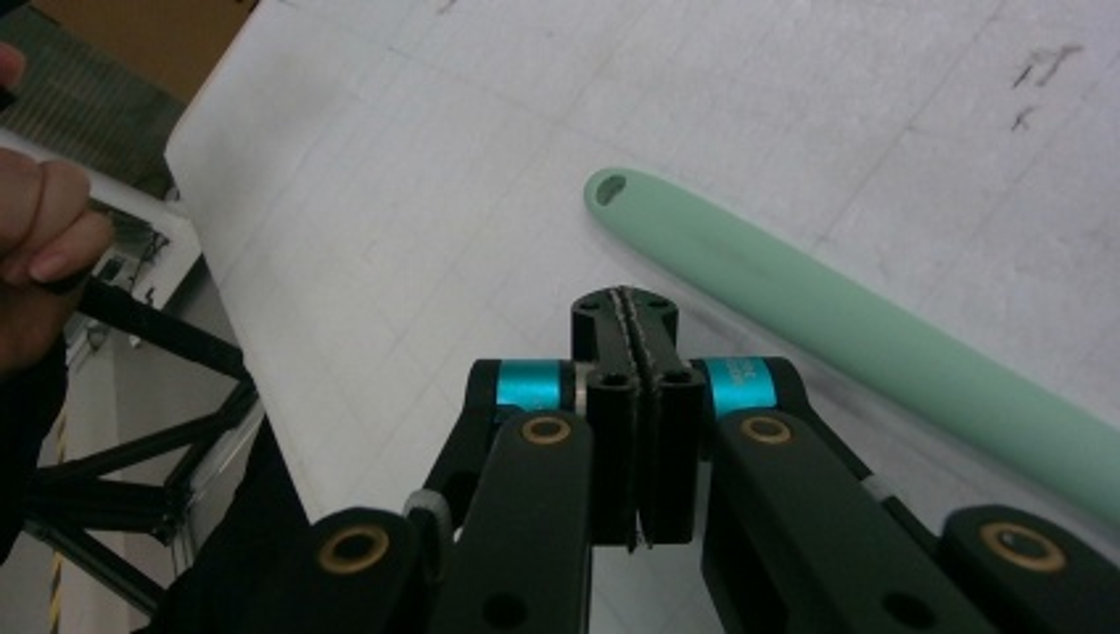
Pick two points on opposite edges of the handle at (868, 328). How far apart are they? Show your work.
Physical span ≈ 1.3 cm
Edge pixels: (844, 370), (885, 299)
Span in pixels = sqrt((885 - 844)^2 + (370 - 299)^2) = 82 px
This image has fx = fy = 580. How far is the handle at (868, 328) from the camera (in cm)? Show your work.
Distance from the camera = focal length * physical span / span in pixels = 580 * 1.3 / 82 = 9.2 cm
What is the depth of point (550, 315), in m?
0.128
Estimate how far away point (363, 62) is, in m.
0.240
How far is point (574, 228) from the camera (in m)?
0.134
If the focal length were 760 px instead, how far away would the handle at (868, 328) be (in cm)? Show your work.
Distance from the camera = focal length * physical span / span in pixels = 760 * 1.3 / 82 = 12.0 cm
